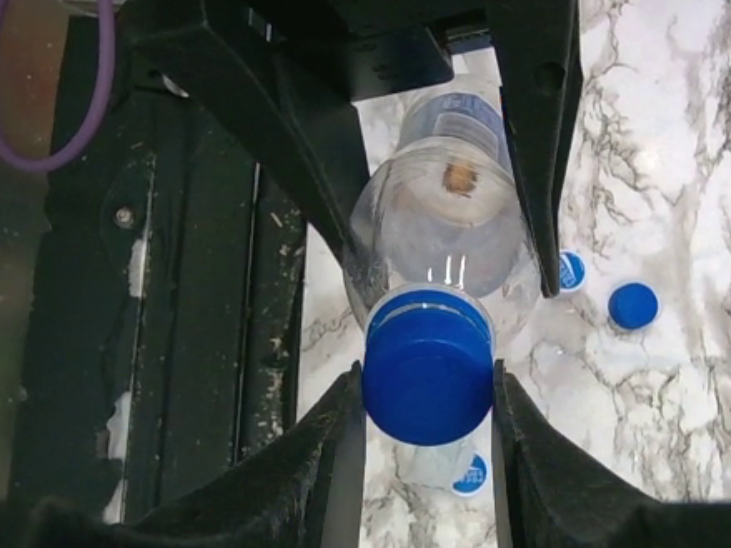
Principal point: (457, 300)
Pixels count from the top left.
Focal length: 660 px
The camera defines the axes x right, y down, z forward. What's the position of the blue logo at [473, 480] relative to it in cm?
(1.0, 10.8, 39.0)
Where in 3D space is the bottle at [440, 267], relative to the camera? Use the camera axes x right, y down, z forward and give the answer in cm.
(-0.4, -0.9, 17.2)
